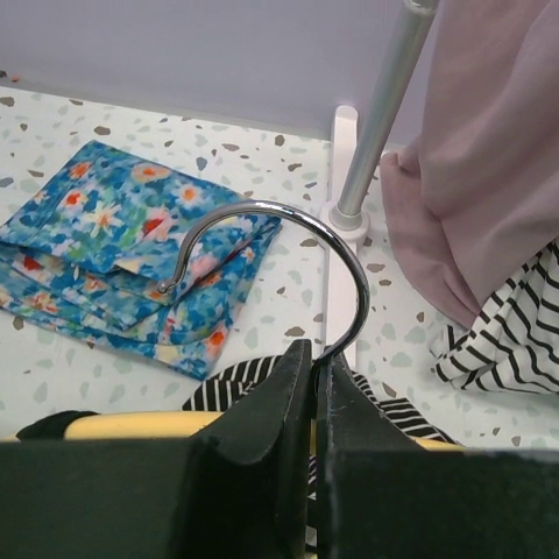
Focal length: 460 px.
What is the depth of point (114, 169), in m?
0.46
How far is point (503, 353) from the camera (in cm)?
41.6
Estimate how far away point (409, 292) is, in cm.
48.8
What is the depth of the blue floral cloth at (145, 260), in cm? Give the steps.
Actual size ≈ 22.1 cm
Edges: (15, 214), (246, 297)
Size in pixels = sqrt((246 - 15)^2 + (297 - 214)^2) = 245 px
Distance from the camera = focal length * actual size / size in pixels = 460 * 22.1 / 245 = 41.5 cm
